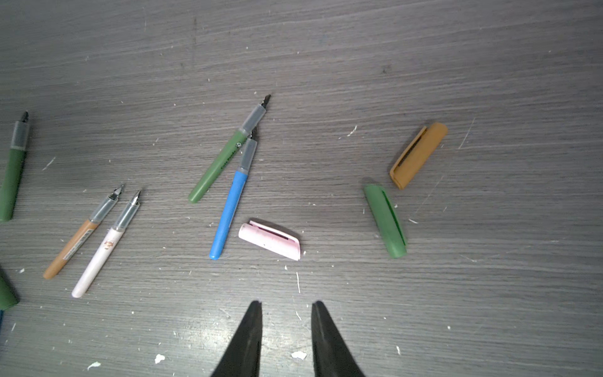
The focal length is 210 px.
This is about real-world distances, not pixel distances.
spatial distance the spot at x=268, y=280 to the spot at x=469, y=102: 22.7 centimetres
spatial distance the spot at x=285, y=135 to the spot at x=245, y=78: 7.2 centimetres
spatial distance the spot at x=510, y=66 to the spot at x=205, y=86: 27.8 centimetres
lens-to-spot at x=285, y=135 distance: 20.3 centimetres
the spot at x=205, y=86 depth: 22.3 centimetres
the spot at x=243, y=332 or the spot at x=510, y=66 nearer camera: The spot at x=243, y=332
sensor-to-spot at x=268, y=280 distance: 19.4 centimetres
